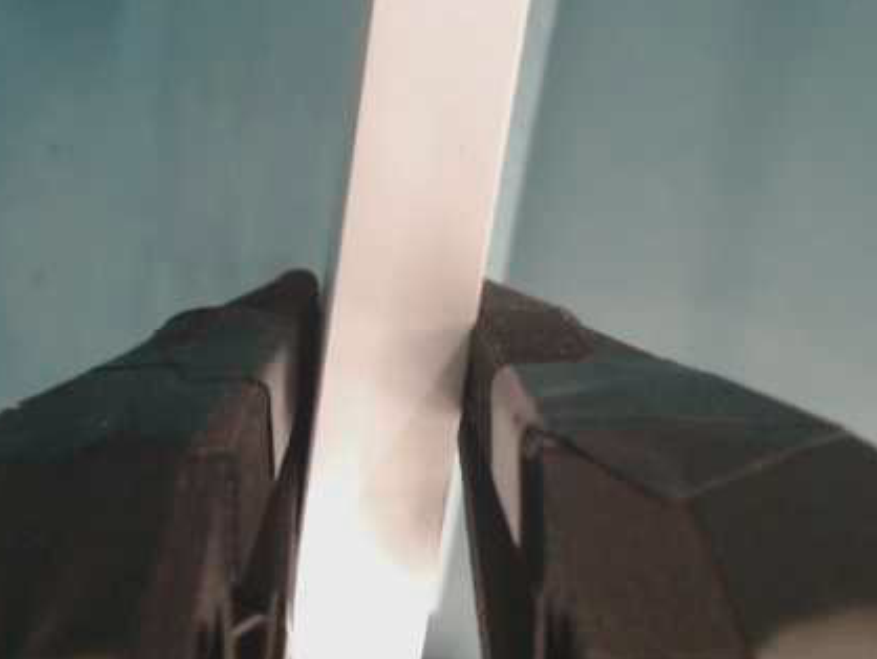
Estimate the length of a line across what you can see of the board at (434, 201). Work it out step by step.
Physical size ≈ 1.5 cm
Edges: (347, 189), (493, 209)
Size in the image = √((493 − 347)² + (209 − 189)²) = 147 px
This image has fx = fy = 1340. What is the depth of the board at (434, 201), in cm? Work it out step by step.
Distance from the camera = focal length × physical size ÷ size in the image = 1340 × 1.5 ÷ 147 = 13.7 cm
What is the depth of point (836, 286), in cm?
38.1
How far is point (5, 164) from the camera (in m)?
0.372
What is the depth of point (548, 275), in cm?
38.2
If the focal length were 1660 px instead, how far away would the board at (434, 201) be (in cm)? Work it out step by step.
Distance from the camera = focal length × physical size ÷ size in the image = 1660 × 1.5 ÷ 147 = 16.9 cm
